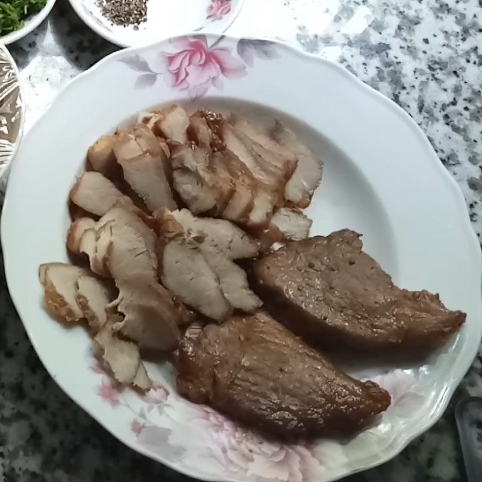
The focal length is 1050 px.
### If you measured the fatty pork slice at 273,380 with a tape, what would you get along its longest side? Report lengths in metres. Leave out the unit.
0.099

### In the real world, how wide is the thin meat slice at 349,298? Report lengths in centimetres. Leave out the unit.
5.8

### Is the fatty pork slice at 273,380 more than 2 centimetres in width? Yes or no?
yes

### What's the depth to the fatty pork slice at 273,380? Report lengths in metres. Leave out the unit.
0.500

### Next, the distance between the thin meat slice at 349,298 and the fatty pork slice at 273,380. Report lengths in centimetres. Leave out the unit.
6.0

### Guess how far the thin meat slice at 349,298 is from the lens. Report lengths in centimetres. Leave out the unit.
52.6

